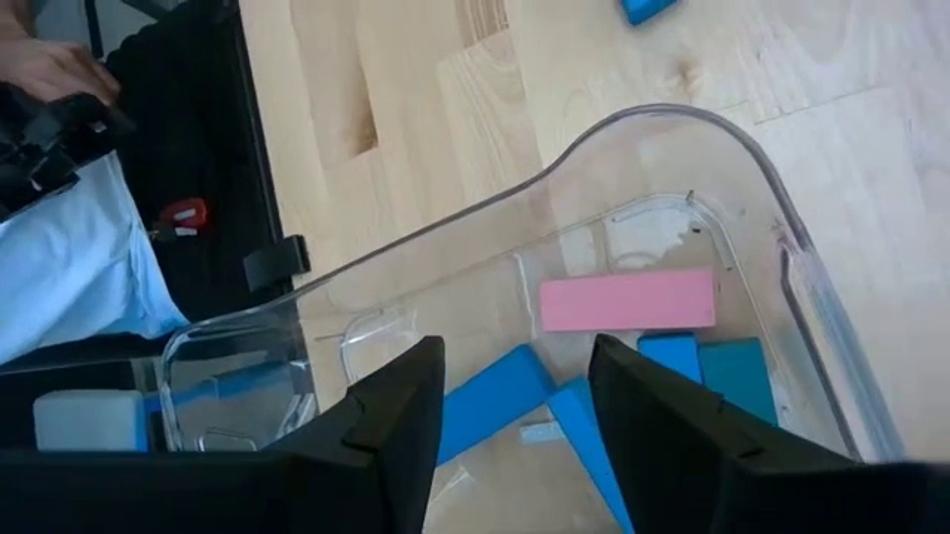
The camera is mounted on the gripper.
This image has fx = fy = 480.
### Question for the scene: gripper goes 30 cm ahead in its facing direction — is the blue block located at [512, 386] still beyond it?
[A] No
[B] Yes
[A]

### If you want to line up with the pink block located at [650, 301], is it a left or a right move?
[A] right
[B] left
[A]

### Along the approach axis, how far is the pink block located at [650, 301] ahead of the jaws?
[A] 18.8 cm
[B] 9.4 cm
[B]

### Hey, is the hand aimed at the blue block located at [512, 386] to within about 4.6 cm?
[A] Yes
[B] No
[B]

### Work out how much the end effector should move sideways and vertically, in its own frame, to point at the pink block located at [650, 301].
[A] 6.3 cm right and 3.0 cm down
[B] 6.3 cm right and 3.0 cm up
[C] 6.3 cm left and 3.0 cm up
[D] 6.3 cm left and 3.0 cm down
[A]

